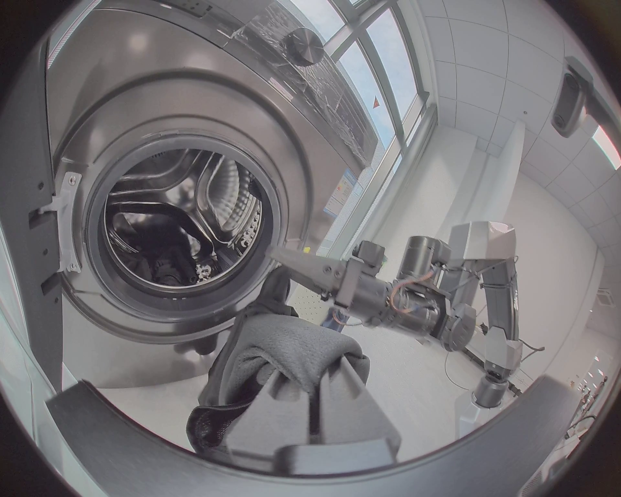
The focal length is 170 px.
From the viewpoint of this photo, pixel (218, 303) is 31.5cm away.
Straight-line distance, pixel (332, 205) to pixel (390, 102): 192.5cm.
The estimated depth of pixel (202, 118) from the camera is 14.7cm.
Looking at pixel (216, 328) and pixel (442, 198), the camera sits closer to pixel (216, 328).
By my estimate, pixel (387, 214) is 211.2cm from the camera.
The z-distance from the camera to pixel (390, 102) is 133.3cm.
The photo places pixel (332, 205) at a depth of 38.3cm.
